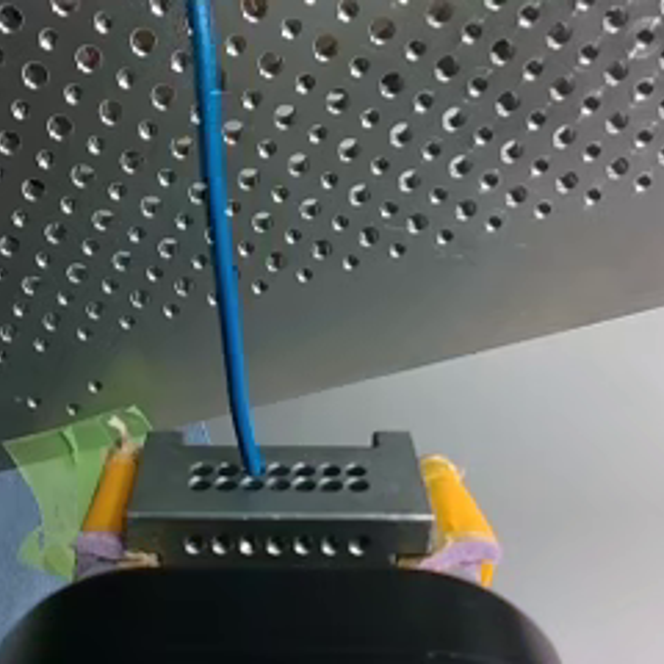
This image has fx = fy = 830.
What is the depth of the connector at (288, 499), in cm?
11.1
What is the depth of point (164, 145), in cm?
31.2
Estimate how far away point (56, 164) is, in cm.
31.4
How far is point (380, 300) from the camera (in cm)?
36.4
